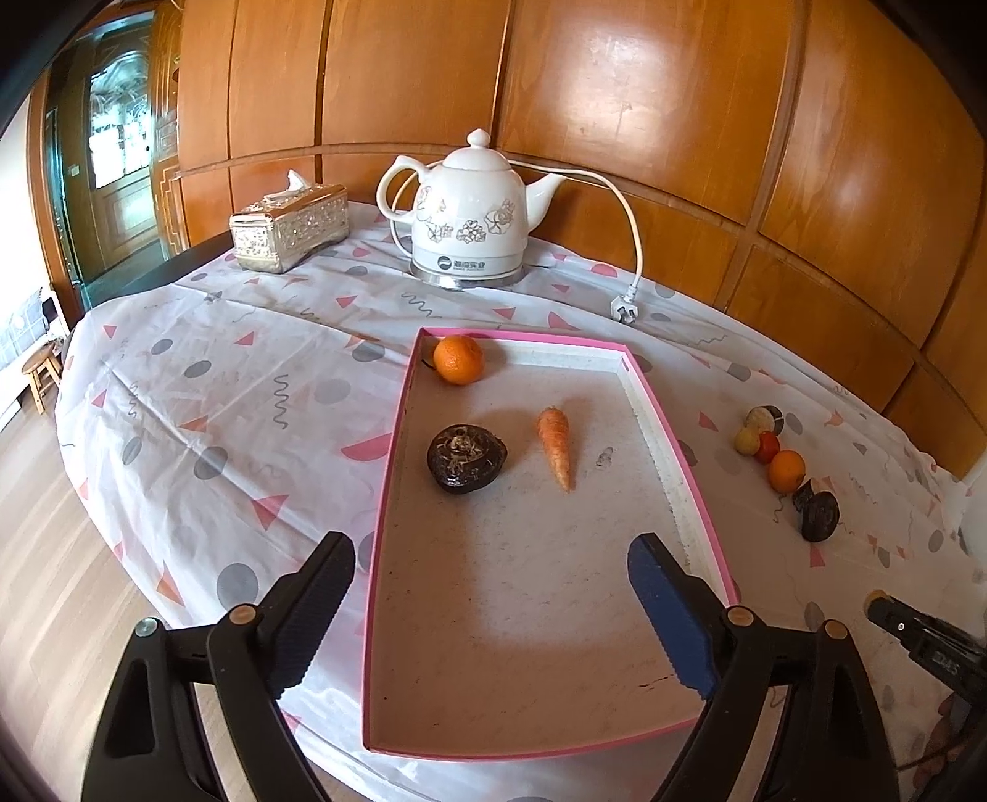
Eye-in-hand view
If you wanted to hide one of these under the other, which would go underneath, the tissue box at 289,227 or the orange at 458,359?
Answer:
the orange
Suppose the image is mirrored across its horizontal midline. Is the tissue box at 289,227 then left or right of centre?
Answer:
left
